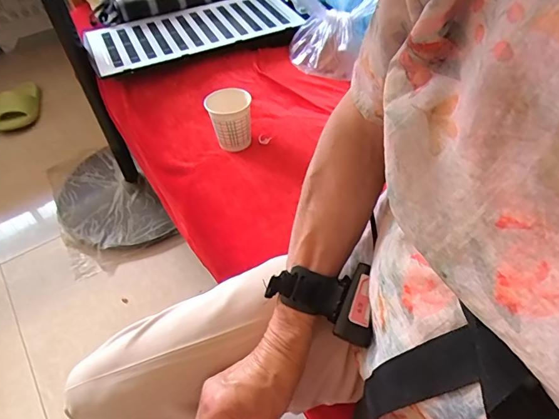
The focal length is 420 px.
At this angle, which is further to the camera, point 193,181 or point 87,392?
point 193,181

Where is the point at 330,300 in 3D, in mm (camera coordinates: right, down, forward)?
(46, 82, 371)

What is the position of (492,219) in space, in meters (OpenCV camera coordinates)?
(0.104, 0.005, 0.200)

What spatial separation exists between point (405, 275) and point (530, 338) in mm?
107

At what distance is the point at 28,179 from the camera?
1.447 meters

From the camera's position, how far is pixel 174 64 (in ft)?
2.722

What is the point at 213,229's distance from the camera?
603 millimetres

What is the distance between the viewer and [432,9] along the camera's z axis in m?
0.197

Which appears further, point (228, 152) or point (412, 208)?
point (228, 152)

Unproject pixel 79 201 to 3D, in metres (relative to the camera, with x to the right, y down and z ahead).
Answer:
(-0.531, -0.023, 1.124)

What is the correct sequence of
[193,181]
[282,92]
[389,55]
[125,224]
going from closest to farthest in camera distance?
[389,55], [193,181], [282,92], [125,224]

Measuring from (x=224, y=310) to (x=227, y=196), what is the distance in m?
0.239

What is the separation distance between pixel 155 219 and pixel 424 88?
3.038 ft

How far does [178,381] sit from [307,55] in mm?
642

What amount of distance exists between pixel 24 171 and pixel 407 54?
1.509 meters

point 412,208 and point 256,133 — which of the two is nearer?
point 412,208

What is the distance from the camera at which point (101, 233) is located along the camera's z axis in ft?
3.489

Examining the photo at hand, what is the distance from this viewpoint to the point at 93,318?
0.927m

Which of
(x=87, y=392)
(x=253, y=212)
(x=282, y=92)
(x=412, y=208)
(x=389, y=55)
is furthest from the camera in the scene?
(x=282, y=92)

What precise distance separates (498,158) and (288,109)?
0.572 metres

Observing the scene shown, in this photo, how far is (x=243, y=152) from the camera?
0.681 m

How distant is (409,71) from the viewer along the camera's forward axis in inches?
9.21

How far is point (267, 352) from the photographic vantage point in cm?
35.4
